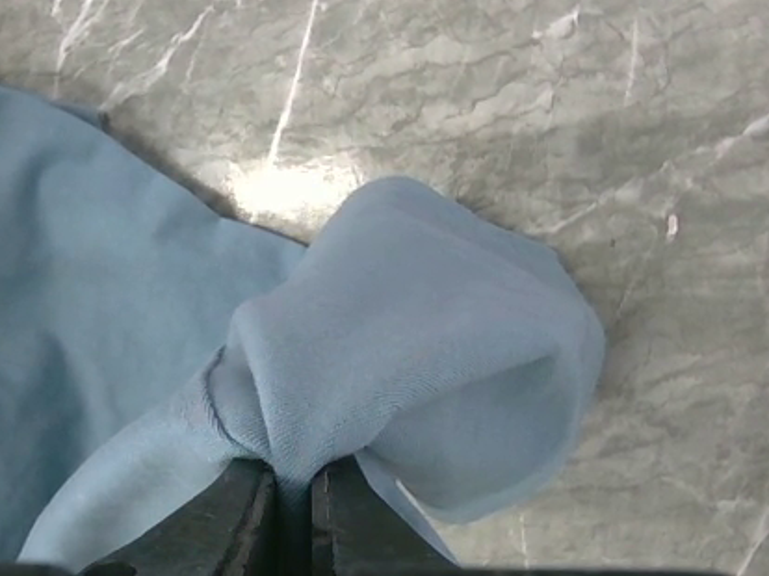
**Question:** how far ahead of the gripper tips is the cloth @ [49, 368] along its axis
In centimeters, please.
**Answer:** The cloth @ [49, 368]: 11.2 cm.

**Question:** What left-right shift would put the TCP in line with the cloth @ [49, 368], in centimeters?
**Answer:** It's 11.6 cm to the left.

